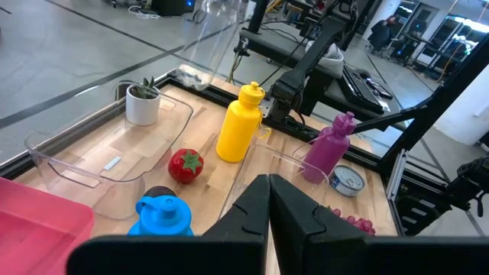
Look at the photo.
If a line-scan sensor read this frame column by column starting from the left edge, which would it capture first, the cap at column 252, row 92 or the blue bottle at column 163, row 211? The blue bottle
Would the lens need a shorter focus distance for the cap at column 252, row 92 than for the blue bottle at column 163, row 211? No
Which side of the photo, bottom or top, should a crop start from so that the blue bottle at column 163, row 211 disappears before the cap at column 252, row 92? Bottom
To list the blue bottle at column 163, row 211 after the cap at column 252, row 92 when naming things across the image from one edge to the other, which edge, left or right, do you begin at? Right
Would the cap at column 252, row 92 take up more of the picture if it were relocated to the blue bottle at column 163, row 211's position? Yes
